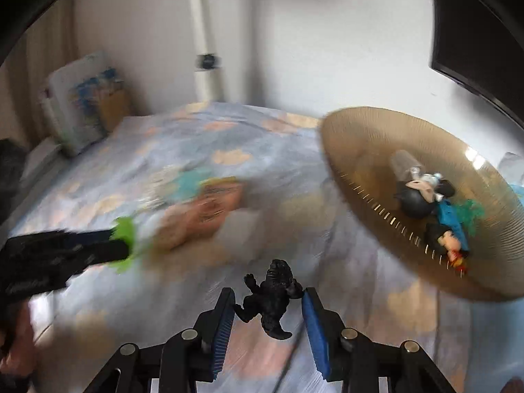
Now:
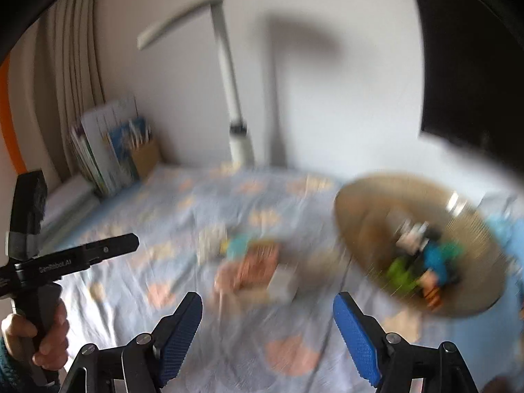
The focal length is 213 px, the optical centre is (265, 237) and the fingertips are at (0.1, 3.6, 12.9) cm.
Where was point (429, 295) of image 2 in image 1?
[452, 265]
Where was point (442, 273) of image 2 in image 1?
[461, 237]
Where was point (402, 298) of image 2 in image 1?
[413, 266]
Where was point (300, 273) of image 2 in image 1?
[269, 220]
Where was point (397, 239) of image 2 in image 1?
[404, 188]
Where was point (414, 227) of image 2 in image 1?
[423, 177]
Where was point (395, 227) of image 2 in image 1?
[400, 174]
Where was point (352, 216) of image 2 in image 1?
[345, 154]
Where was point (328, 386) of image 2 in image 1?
out of view
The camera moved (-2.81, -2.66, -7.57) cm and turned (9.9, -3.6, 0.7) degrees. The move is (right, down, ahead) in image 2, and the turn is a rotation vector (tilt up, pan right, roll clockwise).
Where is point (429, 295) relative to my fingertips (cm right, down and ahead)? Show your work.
Same point in image 1: (452, 265)
Lens distortion: noticeable, but triangulation still works here
Corrected for the turn = (452, 265) rotated by (-9.9, 3.6, -0.7) degrees = (486, 304)
Shift in x = 486 - 429 = 57 px
Pixels from centre = 486 - 265 = 221 px
Depth = (focal length * move right - pixels from centre * move ahead) / shift = (213 * (-2.81) - 221 * (-7.57)) / 57 = (-598.53 - (-1672.97)) / 57 = 1074.44 / 57 = 18.8 cm
Right of the camera ~ 19.3 cm
Down from the camera ~ 6.8 cm
Offset = (right, down, depth) - fingertips = (19.3, 6.8, 18.8) - (0.1, 3.6, 12.9) = (19.2, 3.2, 5.9) cm
If I closed now, would that point be between the fingertips? no
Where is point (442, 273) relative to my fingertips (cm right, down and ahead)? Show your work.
Same point in image 1: (461, 237)
Lens distortion: too large to triangulate
Depth ~ 20.9 cm
Right of the camera ~ 23.8 cm
Down from the camera ~ 4.8 cm
Offset = (right, down, depth) - fingertips = (23.8, 4.8, 20.9) - (0.1, 3.6, 12.9) = (23.7, 1.2, 8.0) cm
If I closed now, would that point be between the fingertips? no
